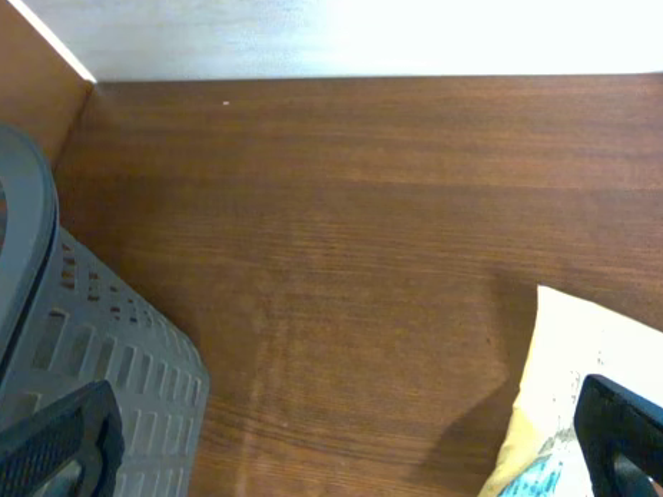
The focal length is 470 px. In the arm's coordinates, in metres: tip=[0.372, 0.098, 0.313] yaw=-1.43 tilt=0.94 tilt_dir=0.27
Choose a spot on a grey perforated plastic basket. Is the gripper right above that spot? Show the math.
Grey perforated plastic basket: pixel (57, 327)
Spot straight below the gripper: (416, 459)
Gap right in the picture ≈ -0.157 m
Gap up in the picture ≈ 0.047 m
Picture right, in the arm's axes = (cos(yaw), sin(yaw)) = (cos(-1.43), sin(-1.43)) = (0.140, -0.990)
Picture up, in the arm's axes = (-sin(yaw), cos(yaw)) = (0.990, 0.140)
Move = gap right · picture right + gap up · picture up = -0.157 · (0.140, -0.990) + 0.047 · (0.990, 0.140) = (0.025, 0.162) m
New position = tip + move = (0.372, 0.098) + (0.025, 0.162) = (0.397, 0.260) m
Length of the move = √(0.025² + 0.162²) = 0.164 m
Lined up (within 0.02 m)? 0.164 ≥ 0.02, so no
